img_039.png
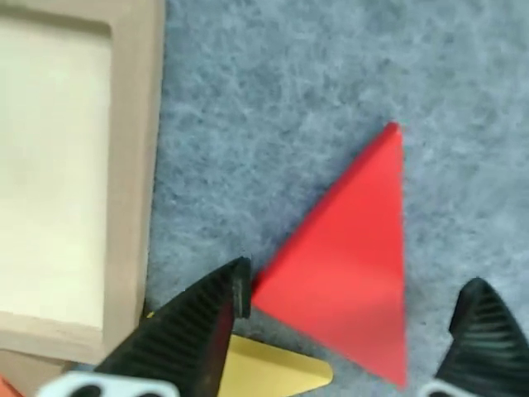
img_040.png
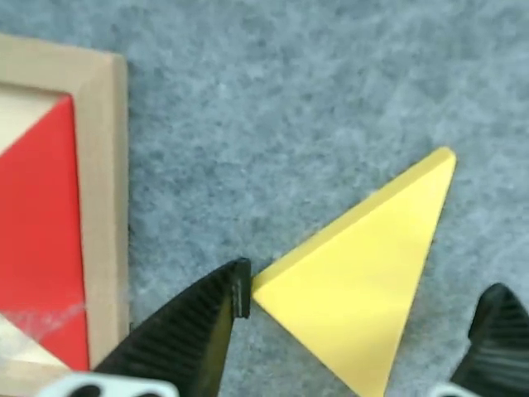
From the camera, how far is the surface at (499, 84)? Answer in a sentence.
It's about 9.3 cm away.
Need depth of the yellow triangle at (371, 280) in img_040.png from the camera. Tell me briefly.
Approximately 11.0 cm.
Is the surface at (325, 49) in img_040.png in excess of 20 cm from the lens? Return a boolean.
False
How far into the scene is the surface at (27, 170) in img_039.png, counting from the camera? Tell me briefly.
Around 10.9 cm.
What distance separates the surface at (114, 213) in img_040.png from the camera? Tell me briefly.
Roughly 10.3 cm from the viewpoint.
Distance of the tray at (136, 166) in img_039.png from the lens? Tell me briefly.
10.0 cm or so.
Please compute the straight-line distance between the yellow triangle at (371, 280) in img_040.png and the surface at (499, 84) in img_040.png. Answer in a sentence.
It's about 6.2 cm.
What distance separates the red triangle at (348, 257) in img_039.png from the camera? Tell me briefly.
Maybe 10.8 cm.
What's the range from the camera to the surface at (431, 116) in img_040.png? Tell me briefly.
9.7 cm, roughly.
